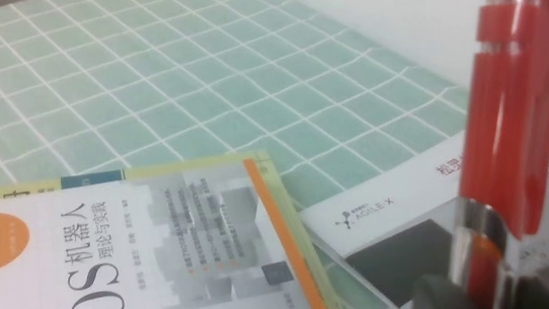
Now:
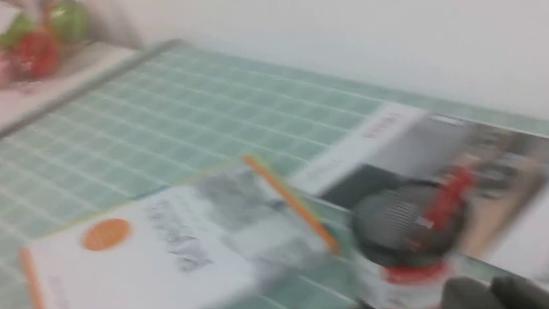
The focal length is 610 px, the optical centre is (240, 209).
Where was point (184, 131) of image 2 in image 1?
[179, 83]
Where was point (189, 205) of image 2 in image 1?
[137, 227]
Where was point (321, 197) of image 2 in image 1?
[352, 262]
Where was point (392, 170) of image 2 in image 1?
hidden
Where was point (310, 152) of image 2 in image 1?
[350, 172]
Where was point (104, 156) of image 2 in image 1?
[55, 90]
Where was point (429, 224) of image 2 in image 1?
out of view
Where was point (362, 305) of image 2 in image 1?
out of view
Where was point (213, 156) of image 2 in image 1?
[206, 136]
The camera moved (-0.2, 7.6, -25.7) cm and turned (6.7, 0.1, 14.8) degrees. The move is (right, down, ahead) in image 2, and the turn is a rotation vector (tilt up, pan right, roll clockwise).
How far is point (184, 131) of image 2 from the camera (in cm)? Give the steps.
Same point in image 1: (179, 83)
Lens distortion: small
Without the rotation = (179, 83) rotated by (-6.7, -0.1, -14.8) degrees = (158, 175)
Shift in y = 175 - 131 = 44 px
Pixels from centre = 175 - 209 = -34 px
Depth = (focal length * move down - pixels from centre * move ahead) / shift = (610 * 7.6 - (-34) * (-25.7)) / 44 = (4636 - 873.8) / 44 = 3762.2 / 44 = 85.5 cm
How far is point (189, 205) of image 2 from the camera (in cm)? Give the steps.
Same point in image 1: (137, 227)
Lens distortion: small
Without the rotation = (137, 227) rotated by (-6.7, -0.1, -14.8) degrees = (152, 325)
Shift in y = 325 - 205 = 120 px
Pixels from centre = 325 - 209 = 116 px
Depth = (focal length * move down - pixels from centre * move ahead) / shift = (610 * 7.6 - 116 * (-25.7)) / 120 = (4636 - (-2981.2)) / 120 = 7617.2 / 120 = 63.5 cm
